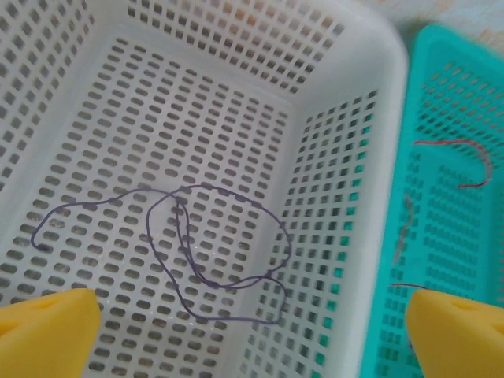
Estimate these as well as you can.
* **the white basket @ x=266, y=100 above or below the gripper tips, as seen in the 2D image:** above
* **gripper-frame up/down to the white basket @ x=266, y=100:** up: 20 mm
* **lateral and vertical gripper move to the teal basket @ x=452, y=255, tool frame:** right: 223 mm; down: 142 mm
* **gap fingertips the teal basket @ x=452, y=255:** 337 mm
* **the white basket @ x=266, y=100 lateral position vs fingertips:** right: 13 mm
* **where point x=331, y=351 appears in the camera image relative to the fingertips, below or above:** below
